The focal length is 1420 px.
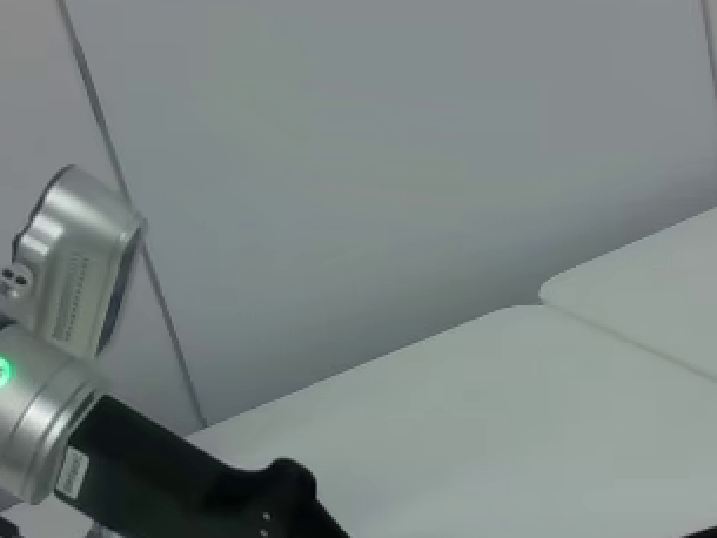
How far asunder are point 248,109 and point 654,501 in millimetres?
367

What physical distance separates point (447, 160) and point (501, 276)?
0.09m

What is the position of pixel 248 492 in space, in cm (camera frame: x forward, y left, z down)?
(52.1, 4.1, 8.3)

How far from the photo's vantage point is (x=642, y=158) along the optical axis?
0.96 metres

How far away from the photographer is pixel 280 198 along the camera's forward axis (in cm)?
88.6

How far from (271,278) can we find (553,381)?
8.49 inches

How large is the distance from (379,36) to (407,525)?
335 millimetres

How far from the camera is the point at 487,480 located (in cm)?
68.4

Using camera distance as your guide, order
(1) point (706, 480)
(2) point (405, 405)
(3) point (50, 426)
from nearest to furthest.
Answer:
(3) point (50, 426) < (1) point (706, 480) < (2) point (405, 405)

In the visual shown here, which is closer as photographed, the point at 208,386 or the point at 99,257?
the point at 99,257

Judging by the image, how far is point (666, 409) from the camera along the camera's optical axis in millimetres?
704

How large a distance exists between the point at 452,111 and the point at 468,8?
0.06m

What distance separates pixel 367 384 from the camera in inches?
32.86

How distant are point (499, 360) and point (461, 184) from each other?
15.3 centimetres

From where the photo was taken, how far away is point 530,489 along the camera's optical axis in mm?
666

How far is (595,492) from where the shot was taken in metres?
0.65

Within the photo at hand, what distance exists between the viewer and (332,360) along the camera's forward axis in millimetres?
933

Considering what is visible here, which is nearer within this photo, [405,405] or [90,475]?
[90,475]

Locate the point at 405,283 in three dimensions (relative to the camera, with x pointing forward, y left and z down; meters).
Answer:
(0.931, -0.031, 0.009)

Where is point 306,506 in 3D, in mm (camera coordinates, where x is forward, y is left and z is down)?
(523, 19, 88)

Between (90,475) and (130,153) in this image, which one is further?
(130,153)

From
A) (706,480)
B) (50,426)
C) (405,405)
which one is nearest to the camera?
(50,426)

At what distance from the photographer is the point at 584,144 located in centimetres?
94.0
